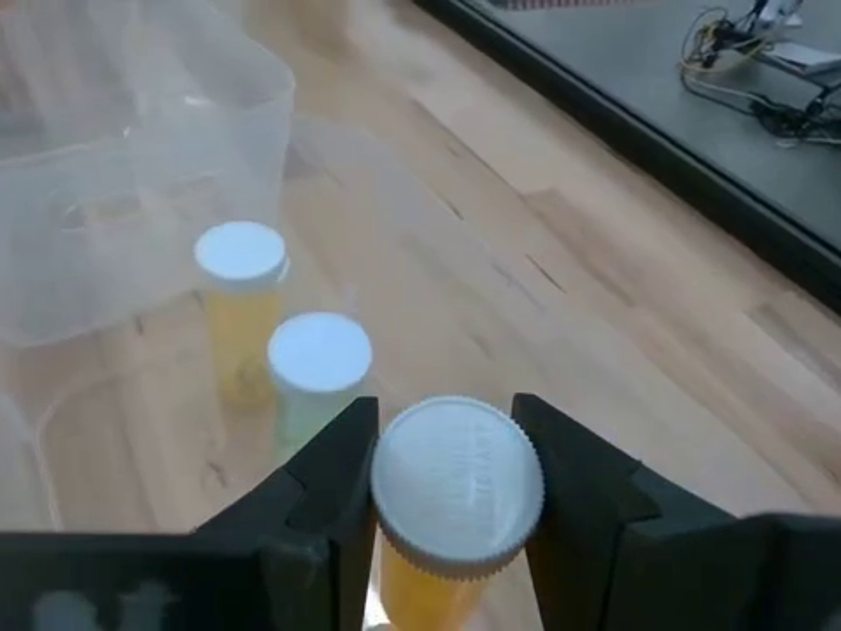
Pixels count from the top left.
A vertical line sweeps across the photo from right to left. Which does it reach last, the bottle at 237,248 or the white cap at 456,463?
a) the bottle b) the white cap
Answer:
a
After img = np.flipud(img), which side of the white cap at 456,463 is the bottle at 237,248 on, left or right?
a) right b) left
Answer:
b
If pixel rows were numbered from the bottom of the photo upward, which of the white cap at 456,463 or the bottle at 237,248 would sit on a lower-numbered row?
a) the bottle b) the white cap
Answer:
b
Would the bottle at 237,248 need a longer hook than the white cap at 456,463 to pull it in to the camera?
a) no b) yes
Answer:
b
